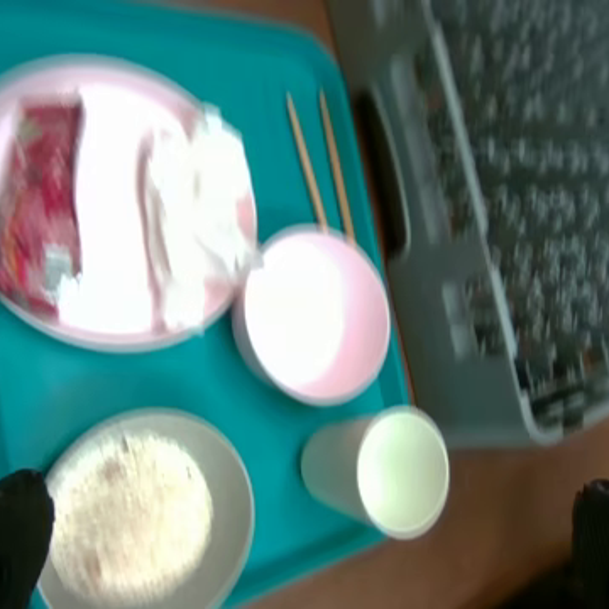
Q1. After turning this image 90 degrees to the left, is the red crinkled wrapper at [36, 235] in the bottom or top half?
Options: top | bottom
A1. bottom

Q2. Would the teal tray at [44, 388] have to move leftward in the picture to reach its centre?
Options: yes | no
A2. no

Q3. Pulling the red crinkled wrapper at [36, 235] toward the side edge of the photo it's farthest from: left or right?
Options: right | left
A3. right

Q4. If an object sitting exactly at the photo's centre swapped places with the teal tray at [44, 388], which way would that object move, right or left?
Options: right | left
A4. left

